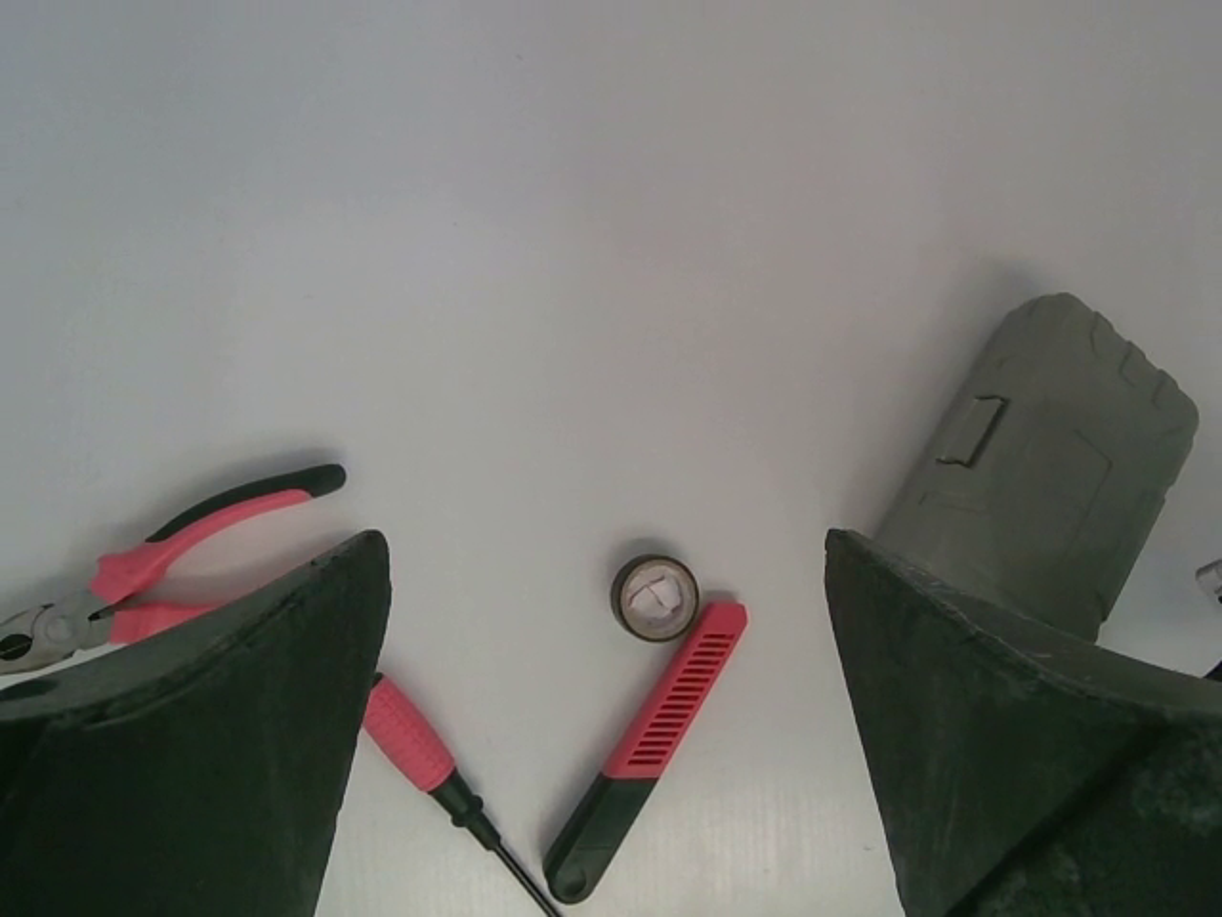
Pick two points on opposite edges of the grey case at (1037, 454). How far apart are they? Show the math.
Real span ≈ 12.3 cm
Opposite edges: (952, 406), (1153, 519)
Apparent span = √((1153 - 952)² + (519 - 406)²) = 231 px
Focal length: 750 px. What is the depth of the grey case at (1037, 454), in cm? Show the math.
Depth = focal length × real span / apparent span = 750 × 12.3 / 231 = 39.9 cm
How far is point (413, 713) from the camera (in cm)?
32.8
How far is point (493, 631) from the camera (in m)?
0.353
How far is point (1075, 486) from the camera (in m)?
0.383
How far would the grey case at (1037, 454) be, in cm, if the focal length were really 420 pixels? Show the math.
Depth = focal length × real span / apparent span = 420 × 12.3 / 231 = 22.4 cm
